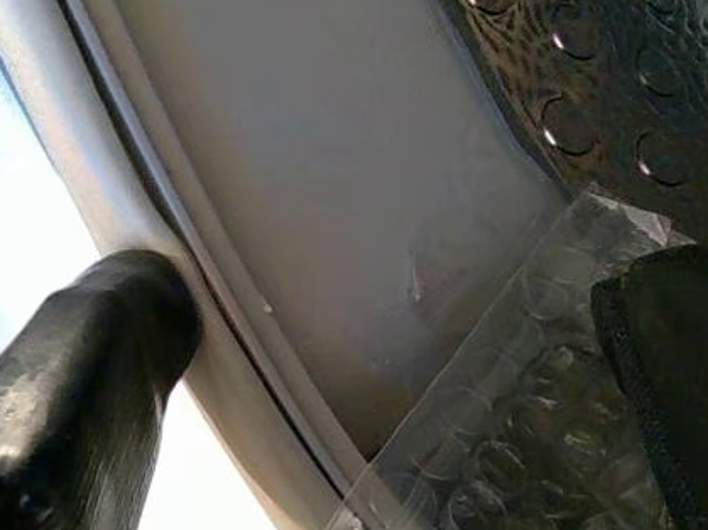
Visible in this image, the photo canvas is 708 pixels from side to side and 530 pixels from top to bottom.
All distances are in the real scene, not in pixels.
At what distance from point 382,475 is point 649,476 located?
37 mm

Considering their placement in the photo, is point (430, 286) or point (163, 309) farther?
point (430, 286)

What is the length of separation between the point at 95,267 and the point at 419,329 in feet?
0.19

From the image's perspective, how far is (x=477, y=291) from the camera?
0.418 ft

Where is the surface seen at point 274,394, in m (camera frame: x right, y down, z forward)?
(-0.011, 0.018, 0.096)

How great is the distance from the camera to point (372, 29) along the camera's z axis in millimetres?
128

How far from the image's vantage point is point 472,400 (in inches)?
4.32

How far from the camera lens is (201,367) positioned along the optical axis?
0.306ft

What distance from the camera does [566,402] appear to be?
10.7cm

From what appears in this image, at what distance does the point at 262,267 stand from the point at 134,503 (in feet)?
0.13

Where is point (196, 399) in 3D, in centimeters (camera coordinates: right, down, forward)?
(-2.2, 1.9, 9.6)

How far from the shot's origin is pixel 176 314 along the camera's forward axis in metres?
0.09

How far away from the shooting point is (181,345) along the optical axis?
86 millimetres

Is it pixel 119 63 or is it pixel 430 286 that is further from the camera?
pixel 430 286

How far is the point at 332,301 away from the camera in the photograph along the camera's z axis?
110 millimetres

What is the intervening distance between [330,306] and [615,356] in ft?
0.14

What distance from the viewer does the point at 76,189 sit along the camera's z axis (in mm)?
87

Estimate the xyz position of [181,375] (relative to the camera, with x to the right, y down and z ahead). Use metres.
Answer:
(-0.023, 0.015, 0.088)

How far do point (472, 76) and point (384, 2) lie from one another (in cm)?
2.8

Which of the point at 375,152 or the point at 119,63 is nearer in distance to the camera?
the point at 119,63

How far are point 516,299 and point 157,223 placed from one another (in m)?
0.07
